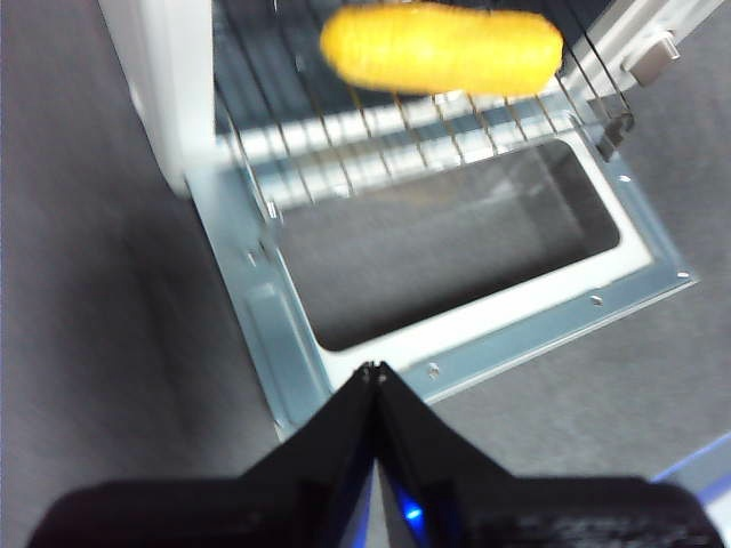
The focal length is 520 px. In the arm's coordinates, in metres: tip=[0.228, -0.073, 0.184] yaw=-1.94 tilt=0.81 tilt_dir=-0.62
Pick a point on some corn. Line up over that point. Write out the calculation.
Corn: pixel (419, 46)
Spot straight below the gripper: (293, 462)
Error right in the image ~ 0.035 m
Error up in the image ~ 0.178 m
Image right, in the arm's axes = (cos(yaw), sin(yaw)) = (cos(-1.94), sin(-1.94)) = (-0.361, -0.933)
Image up, in the arm's axes = (-sin(yaw), cos(yaw)) = (0.933, -0.361)
Move = error right * image right + error up * image up = 0.035 * (-0.361, -0.933) + 0.178 * (0.933, -0.361) = (0.153, -0.097) m
Target = tip + move = (0.228, -0.073) + (0.153, -0.097) = (0.381, -0.170) m
Distance to move = sqrt(0.153**2 + (-0.097)**2) = 0.181 m
Lined up to begin with (within 0.02 m)? 0.181 >= 0.02, so no
